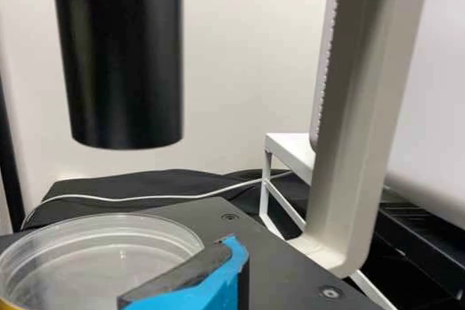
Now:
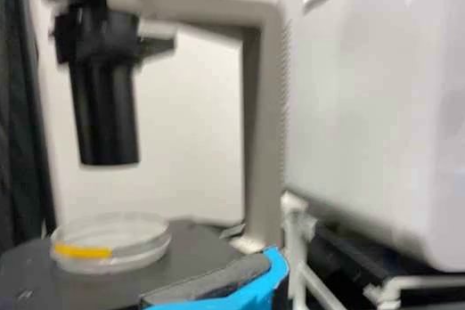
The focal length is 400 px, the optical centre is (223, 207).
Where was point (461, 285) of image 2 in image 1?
out of view
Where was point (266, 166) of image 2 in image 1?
[370, 140]
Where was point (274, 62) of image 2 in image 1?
out of view
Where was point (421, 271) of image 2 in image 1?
out of view
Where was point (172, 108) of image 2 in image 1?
hidden
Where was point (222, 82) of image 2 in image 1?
out of view
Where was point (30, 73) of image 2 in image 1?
out of view
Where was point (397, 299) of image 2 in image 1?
out of view
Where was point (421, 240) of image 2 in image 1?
out of view
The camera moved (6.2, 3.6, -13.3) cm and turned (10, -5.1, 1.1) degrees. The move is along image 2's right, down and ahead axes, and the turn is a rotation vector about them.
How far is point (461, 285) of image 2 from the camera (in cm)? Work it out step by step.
Same point in image 1: out of view, so can't triangulate
Depth by eye: about 35.7 cm
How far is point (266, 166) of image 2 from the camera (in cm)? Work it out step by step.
Same point in image 1: (370, 140)
Lens distortion: small
Without the rotation = (370, 140) rotated by (-10, 5.1, -1.1) degrees = (409, 206)
Disparity in x = 409 - 266 = 143 px
Pixels from centre = 409 - 223 = 186 px
Depth = (focal length * move right - pixels from centre * move ahead) / disparity = (400 * 6.2 - 186 * (-13.3)) / 143 = (2480 - (-2473.8)) / 143 = 4953.8 / 143 = 34.6 cm
